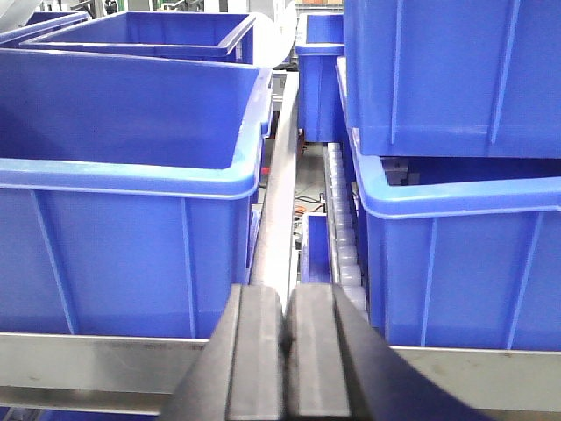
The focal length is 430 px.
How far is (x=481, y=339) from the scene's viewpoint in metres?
0.362

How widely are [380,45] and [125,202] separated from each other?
21.6 centimetres

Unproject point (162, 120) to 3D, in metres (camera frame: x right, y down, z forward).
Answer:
(-0.163, -0.105, 0.600)

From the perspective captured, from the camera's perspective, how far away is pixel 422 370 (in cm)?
36.5

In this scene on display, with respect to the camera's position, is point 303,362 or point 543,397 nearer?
point 303,362

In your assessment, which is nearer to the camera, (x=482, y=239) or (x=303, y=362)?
(x=303, y=362)

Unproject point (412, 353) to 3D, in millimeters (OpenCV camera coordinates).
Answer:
(111, 132, 365)

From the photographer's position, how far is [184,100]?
0.580m

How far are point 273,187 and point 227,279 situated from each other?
0.233m

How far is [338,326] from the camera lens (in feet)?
0.312

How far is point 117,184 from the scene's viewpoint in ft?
0.959

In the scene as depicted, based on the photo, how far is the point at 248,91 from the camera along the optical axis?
56.2 centimetres

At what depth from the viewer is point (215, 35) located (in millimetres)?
979

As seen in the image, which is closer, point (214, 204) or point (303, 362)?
point (303, 362)

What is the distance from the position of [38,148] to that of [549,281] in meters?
0.638

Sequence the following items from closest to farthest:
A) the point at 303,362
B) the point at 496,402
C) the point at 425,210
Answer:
the point at 303,362 → the point at 425,210 → the point at 496,402

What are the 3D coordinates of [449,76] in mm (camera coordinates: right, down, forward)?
(127, -90, 328)

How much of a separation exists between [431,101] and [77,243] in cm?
29.1

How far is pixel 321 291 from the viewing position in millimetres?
107

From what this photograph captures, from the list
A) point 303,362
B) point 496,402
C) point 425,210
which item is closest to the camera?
point 303,362

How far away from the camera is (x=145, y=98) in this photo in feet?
1.914

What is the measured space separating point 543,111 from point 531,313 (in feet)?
0.519

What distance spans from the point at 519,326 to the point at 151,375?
0.309m
